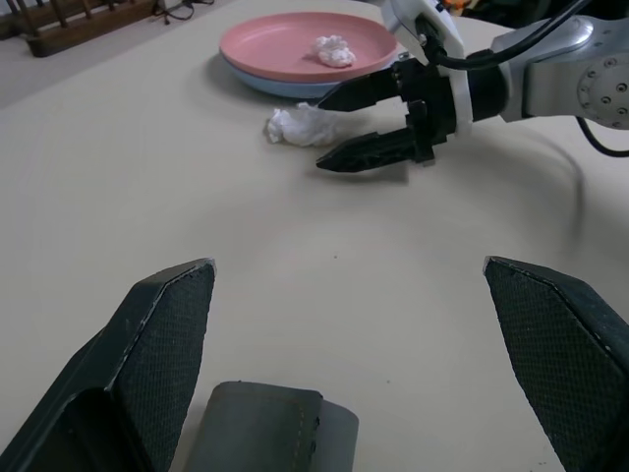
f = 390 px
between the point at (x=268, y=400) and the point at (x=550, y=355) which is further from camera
point at (x=268, y=400)
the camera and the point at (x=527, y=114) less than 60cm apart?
Yes.
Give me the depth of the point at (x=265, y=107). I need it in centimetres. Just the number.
37.3
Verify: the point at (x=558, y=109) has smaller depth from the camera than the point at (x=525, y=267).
No.
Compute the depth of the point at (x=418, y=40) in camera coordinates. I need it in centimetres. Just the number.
23.6
